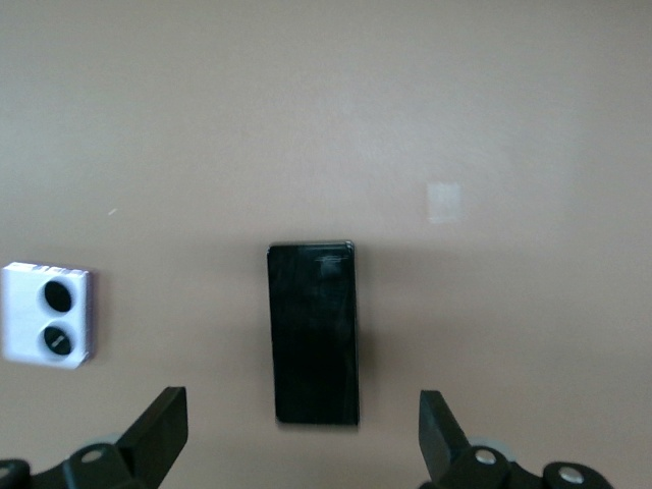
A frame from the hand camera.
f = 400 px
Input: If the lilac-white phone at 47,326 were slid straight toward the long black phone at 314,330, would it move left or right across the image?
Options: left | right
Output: right
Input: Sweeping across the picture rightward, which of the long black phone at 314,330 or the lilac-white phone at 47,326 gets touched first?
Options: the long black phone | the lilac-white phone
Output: the lilac-white phone
